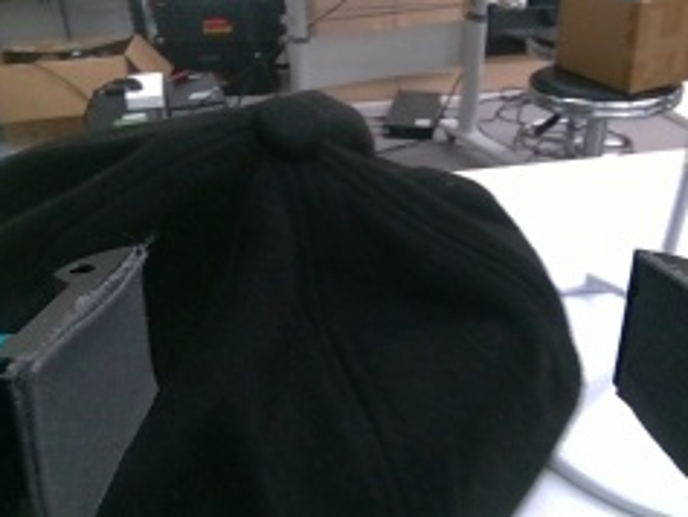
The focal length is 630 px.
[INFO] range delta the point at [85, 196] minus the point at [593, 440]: -2.1 inches
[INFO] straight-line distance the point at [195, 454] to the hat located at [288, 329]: 1.5 inches
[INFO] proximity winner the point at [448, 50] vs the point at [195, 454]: The point at [195, 454]
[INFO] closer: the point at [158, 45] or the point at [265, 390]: The point at [265, 390]
